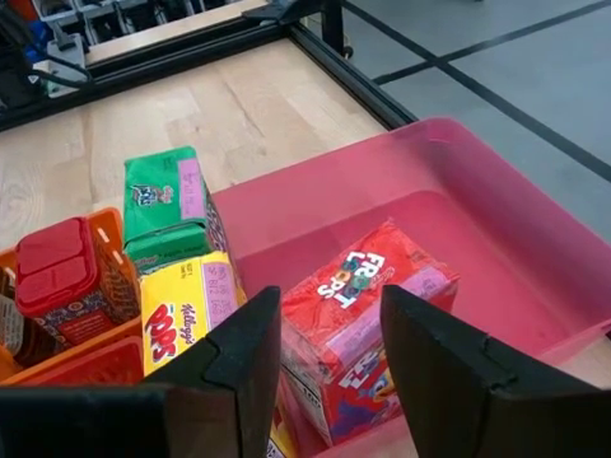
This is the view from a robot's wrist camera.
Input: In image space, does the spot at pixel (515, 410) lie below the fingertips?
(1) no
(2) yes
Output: (2)
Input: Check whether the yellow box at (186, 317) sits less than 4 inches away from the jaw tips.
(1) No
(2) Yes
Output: (2)
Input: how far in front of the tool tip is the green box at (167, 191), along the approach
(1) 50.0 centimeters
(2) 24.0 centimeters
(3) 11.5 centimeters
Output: (3)
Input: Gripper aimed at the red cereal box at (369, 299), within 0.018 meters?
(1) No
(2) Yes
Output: (1)
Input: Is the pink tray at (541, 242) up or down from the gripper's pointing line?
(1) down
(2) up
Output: (1)
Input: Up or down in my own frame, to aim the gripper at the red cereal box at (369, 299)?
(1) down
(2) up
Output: (1)
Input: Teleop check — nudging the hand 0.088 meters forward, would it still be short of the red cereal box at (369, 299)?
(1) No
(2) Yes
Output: (1)
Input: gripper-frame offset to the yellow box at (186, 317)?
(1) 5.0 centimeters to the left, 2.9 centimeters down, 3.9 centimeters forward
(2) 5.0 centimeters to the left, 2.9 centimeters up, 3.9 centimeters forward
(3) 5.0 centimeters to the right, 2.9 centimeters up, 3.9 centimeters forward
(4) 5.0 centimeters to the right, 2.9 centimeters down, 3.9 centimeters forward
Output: (1)
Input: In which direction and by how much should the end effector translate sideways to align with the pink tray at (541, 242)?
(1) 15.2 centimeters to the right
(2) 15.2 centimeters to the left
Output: (1)
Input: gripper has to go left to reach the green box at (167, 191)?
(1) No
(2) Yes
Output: (2)
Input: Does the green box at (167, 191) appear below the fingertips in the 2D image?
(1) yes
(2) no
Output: (2)
